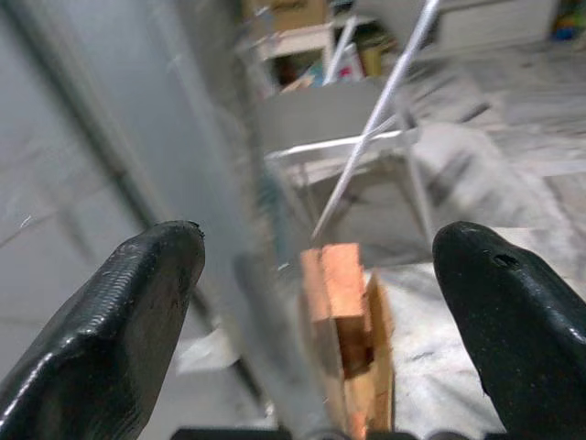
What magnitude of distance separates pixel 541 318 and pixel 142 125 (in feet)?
0.438

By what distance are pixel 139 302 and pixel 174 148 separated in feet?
0.305

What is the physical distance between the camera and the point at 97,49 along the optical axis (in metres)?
0.120

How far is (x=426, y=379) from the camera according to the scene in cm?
84.0

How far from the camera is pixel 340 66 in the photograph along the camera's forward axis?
3.858 feet

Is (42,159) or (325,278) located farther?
(325,278)

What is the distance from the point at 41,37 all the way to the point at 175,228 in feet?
0.266

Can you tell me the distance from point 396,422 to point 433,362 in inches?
6.38

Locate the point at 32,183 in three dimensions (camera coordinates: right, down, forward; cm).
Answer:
(-10.5, -1.4, 14.6)

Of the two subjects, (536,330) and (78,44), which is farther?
(78,44)

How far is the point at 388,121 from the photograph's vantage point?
0.823 metres

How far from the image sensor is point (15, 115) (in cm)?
12.9

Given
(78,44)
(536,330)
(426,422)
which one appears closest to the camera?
(536,330)

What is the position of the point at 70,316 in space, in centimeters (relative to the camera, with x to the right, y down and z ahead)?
(-3.7, 1.6, 6.0)

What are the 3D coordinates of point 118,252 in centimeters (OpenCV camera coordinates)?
(-3.6, 0.7, 7.5)

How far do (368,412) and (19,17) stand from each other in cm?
83.6

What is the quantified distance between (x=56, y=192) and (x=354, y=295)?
2.325 feet

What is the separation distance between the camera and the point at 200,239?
0.345 ft

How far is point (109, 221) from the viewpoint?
0.527 feet

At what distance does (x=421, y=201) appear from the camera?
98.6cm

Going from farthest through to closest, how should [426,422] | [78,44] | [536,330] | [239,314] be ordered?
[426,422]
[239,314]
[78,44]
[536,330]

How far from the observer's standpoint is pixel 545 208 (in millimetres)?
1147

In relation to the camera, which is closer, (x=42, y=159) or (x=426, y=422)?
(x=42, y=159)
